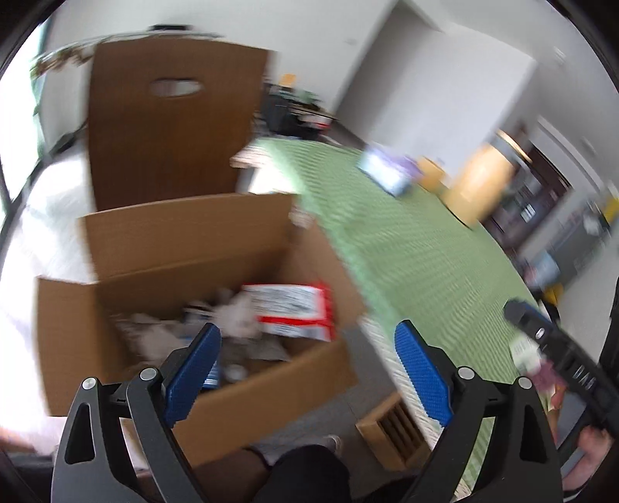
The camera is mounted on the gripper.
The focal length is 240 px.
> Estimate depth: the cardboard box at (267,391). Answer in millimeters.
233mm
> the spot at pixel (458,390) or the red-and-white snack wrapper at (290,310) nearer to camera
the spot at pixel (458,390)
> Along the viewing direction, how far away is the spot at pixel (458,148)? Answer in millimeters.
2268mm
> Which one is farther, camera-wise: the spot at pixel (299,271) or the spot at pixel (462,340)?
the spot at pixel (299,271)
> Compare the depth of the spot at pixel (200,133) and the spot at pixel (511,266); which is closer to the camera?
the spot at pixel (200,133)
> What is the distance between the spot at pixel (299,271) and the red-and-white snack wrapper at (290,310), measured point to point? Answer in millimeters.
63mm
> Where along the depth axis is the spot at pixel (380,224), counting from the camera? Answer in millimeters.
358mm
